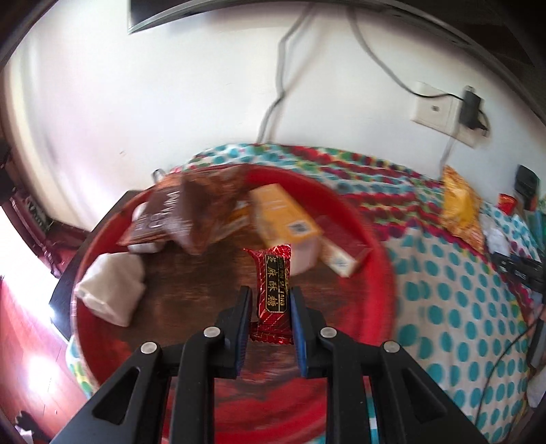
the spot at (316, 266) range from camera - 21.4 cm.
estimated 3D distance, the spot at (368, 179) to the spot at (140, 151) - 57.7 cm.
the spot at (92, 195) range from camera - 68.7 cm.
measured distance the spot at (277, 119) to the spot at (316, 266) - 30.0 cm.
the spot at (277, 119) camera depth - 36.3 cm.
